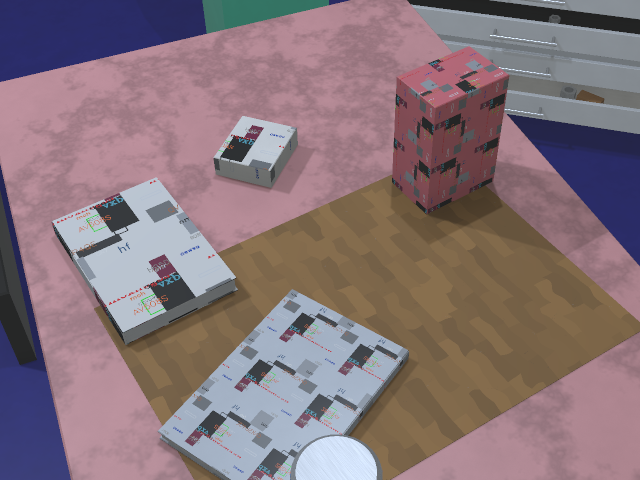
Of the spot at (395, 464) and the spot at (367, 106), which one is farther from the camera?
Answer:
The spot at (367, 106).
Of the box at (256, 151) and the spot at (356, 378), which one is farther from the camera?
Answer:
The box at (256, 151).
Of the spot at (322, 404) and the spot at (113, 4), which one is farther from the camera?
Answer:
The spot at (113, 4).
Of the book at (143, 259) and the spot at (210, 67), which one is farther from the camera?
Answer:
The spot at (210, 67).
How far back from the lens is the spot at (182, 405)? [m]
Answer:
0.817 m.
